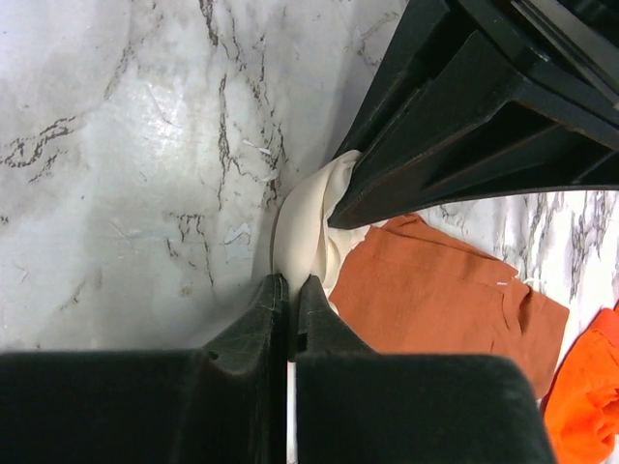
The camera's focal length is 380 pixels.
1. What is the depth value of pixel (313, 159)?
15.9 cm
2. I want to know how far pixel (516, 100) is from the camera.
8.5 cm
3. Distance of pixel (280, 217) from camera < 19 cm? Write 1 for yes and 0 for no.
1
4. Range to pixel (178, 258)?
13.3 cm
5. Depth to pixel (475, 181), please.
13.0 cm
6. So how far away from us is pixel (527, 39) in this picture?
8.0 cm
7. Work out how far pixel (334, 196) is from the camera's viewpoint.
13.6 cm
